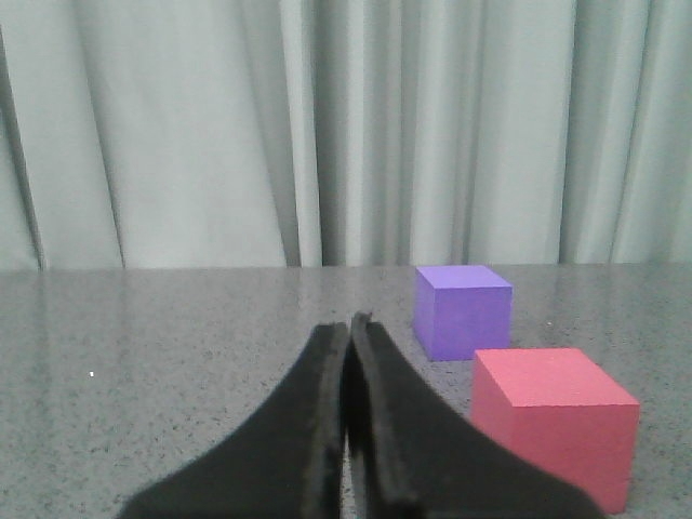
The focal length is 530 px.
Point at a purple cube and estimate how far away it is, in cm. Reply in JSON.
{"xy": [462, 309], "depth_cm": 40.2}
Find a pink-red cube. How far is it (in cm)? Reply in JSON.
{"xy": [554, 420], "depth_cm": 24.1}
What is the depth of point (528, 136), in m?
0.658
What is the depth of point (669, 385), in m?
0.376
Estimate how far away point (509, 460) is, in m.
0.067
